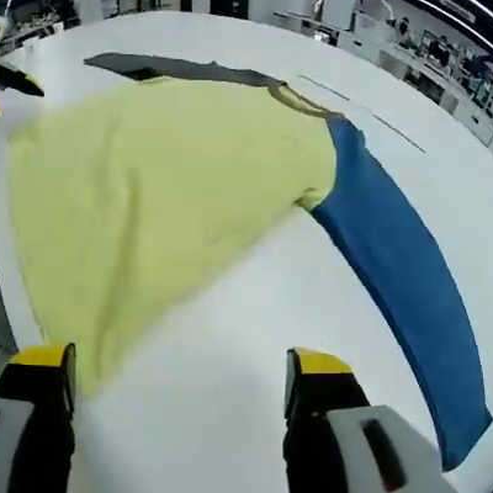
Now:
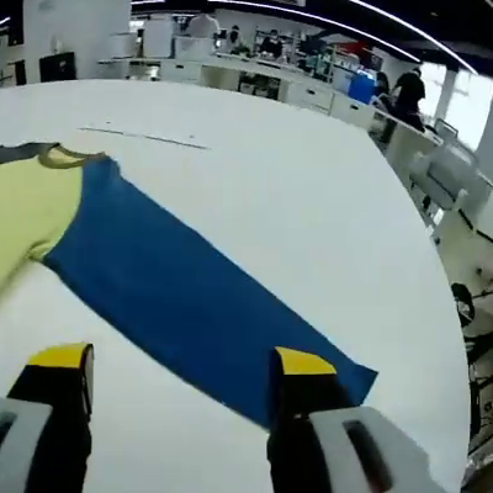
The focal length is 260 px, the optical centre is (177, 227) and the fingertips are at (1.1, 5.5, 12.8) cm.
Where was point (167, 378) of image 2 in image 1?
[411, 378]
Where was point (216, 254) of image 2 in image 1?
[445, 265]
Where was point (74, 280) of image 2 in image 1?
[347, 243]
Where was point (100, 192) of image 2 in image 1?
[354, 158]
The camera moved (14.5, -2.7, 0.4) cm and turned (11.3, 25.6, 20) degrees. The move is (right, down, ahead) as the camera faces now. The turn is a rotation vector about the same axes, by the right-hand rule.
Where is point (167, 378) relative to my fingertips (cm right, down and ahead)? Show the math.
In image 1: (411, 378)
Lens distortion: too large to triangulate
Depth: about 15.9 cm
Right of the camera: about -0.7 cm
Down from the camera: about 10.5 cm
Offset = (right, down, depth) - fingertips = (-0.7, 10.5, 15.9) - (1.1, 5.5, 12.8) = (-1.8, 5.0, 3.1) cm
Between the fingers? no
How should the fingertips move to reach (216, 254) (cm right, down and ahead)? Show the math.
In image 1: (445, 265)
Lens distortion: too large to triangulate
Depth: about 24.9 cm
Right of the camera = (x - centre x) * depth / focal length = (216 - 177) * 24.9 / 260 = 3.7 cm
Down from the camera = (y - centre y) * depth / focal length = (254 - 227) * 24.9 / 260 = 2.6 cm
Offset = (right, down, depth) - fingertips = (3.7, 2.6, 24.9) - (1.1, 5.5, 12.8) = (2.6, -2.9, 12.1) cm
Between the fingers? no
